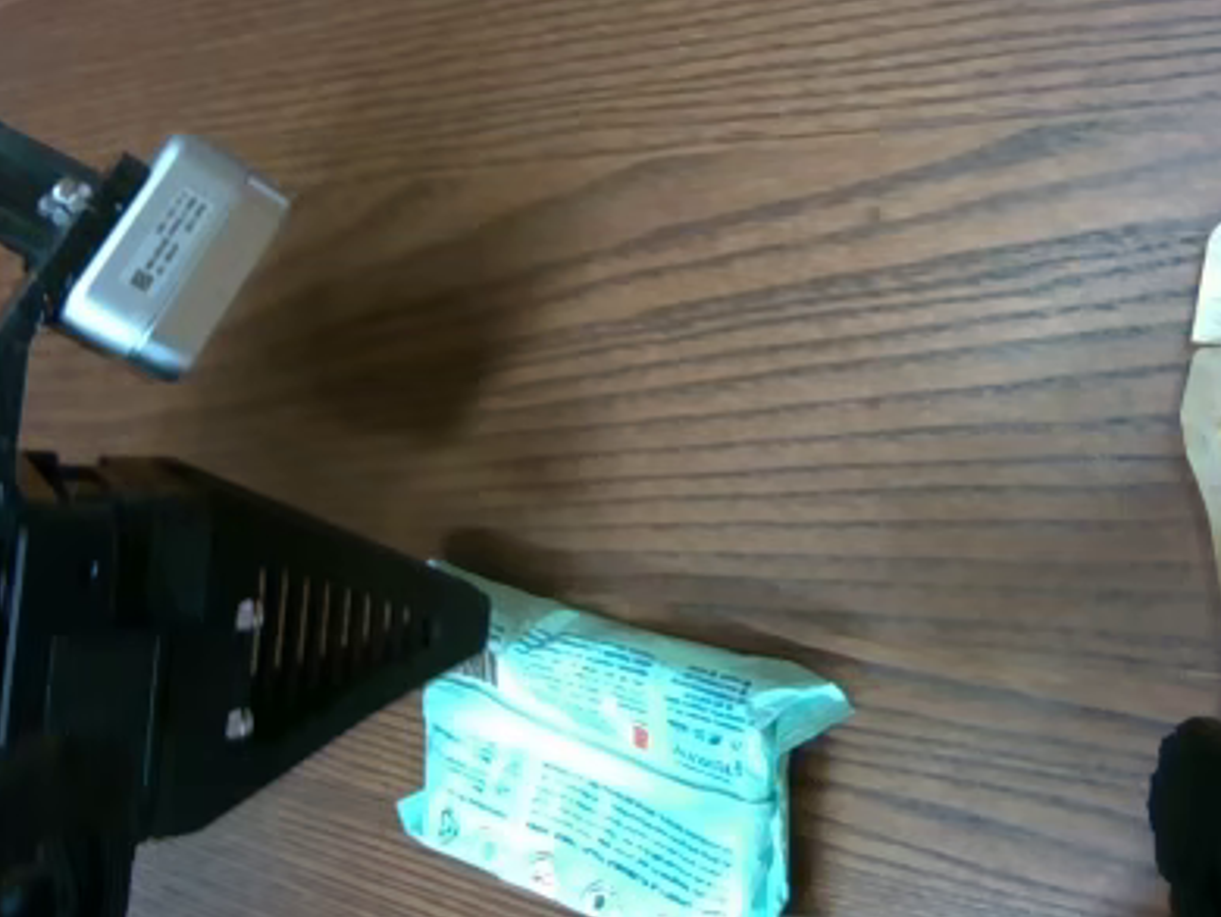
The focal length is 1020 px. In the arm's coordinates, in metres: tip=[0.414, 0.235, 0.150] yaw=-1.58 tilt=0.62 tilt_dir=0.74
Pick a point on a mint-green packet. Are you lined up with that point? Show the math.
Mint-green packet: at (612, 730)
Where the gripper would land if it went straight down: (970, 549)
Gap right in the image ≈ -0.081 m
Gap up in the image ≈ -0.047 m
Image right, in the arm's axes = (cos(yaw), sin(yaw)) = (cos(-1.58), sin(-1.58)) = (-0.009, -1.000)
Image up, in the arm's axes = (-sin(yaw), cos(yaw)) = (1.000, -0.009)
Move = gap right × image right + gap up × image up = -0.081 × (-0.009, -1.000) + (-0.047) × (1.000, -0.009) = (-0.046, 0.081) m
Goal = tip + move = (0.414, 0.235) + (-0.046, 0.081) = (0.368, 0.316) m
Distance to move = √((-0.046)² + 0.081²) = 0.093 m
Lined up (within 0.02 m)? 0.093 ≥ 0.02, so no
